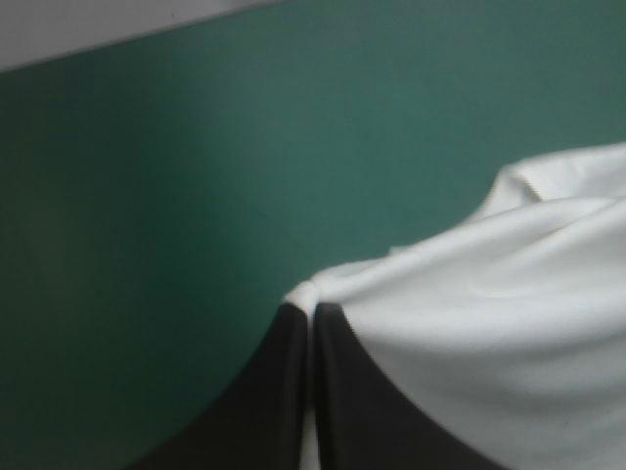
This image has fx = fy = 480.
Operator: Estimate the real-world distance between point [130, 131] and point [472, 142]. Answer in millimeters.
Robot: Estimated: 359 millimeters.
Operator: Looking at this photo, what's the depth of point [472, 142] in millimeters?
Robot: Maybe 507 millimeters.
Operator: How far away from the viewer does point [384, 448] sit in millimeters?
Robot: 62 millimeters.
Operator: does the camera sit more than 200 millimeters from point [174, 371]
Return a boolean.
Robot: true
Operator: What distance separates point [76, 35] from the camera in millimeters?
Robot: About 1516 millimeters.
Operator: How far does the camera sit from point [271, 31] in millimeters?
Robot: Depth: 561 millimeters.
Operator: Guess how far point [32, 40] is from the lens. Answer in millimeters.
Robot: I'd estimate 1513 millimeters.
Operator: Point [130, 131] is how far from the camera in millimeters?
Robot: It's roughly 512 millimeters from the lens.
